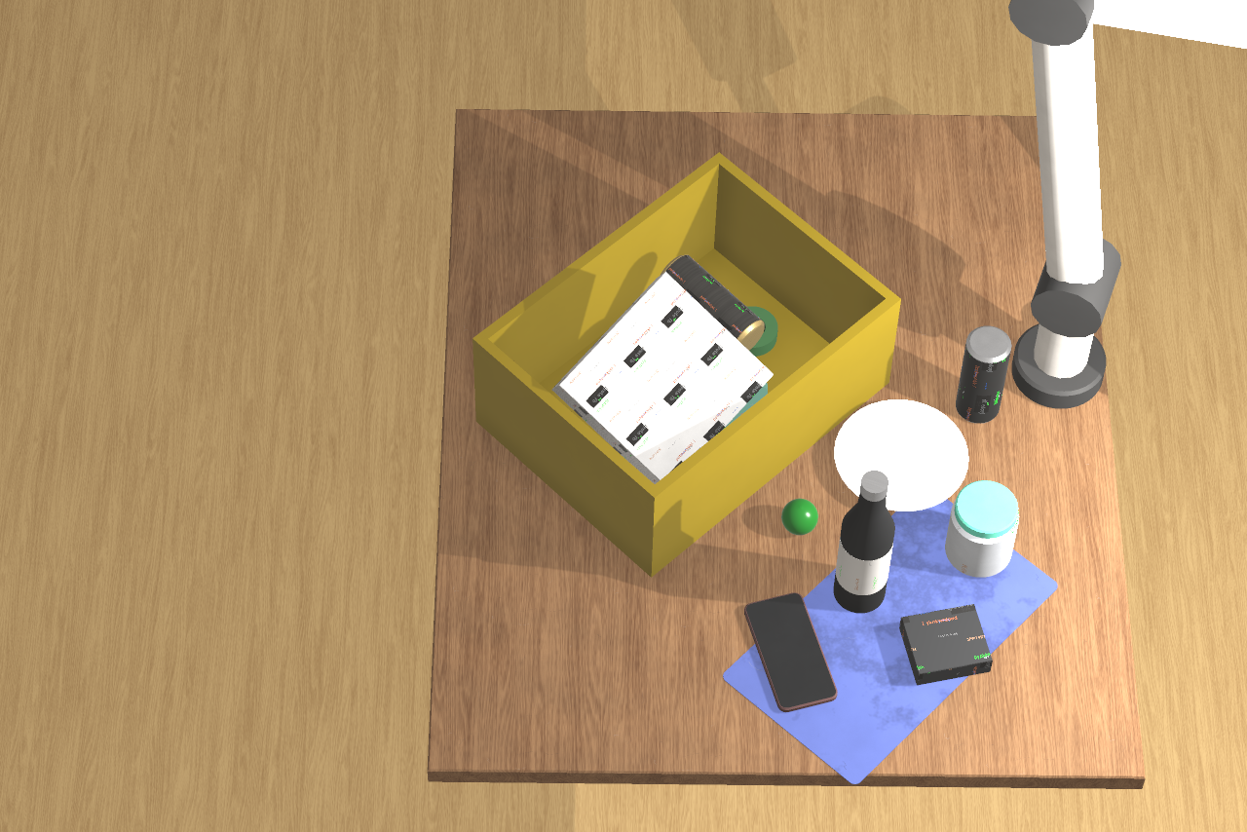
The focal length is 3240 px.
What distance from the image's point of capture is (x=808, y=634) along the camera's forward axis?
3.691m

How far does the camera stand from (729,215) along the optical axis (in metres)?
3.928

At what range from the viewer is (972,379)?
3797 millimetres

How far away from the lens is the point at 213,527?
4.884m

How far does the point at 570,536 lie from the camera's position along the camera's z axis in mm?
3772

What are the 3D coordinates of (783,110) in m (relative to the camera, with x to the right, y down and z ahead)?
(0.265, -0.506, 5.357)

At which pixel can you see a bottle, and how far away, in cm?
(865, 548), 360.2 cm

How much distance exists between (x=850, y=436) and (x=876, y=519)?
274mm

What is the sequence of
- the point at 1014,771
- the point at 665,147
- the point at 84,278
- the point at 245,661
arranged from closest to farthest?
the point at 1014,771 < the point at 665,147 < the point at 245,661 < the point at 84,278

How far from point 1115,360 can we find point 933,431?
1.301m

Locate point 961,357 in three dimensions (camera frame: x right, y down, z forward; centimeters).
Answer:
(40.9, -7.1, 392.4)

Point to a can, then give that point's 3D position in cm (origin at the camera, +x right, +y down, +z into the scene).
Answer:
(716, 300), at (11.0, -13.6, 381.9)

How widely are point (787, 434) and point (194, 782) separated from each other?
1289mm

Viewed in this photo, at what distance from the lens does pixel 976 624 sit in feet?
12.077

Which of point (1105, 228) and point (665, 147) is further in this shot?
point (1105, 228)

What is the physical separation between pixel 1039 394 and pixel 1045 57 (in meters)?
0.565

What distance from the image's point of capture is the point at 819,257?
3.821 m

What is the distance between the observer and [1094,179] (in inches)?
141.40

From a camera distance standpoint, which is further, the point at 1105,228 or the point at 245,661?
the point at 1105,228
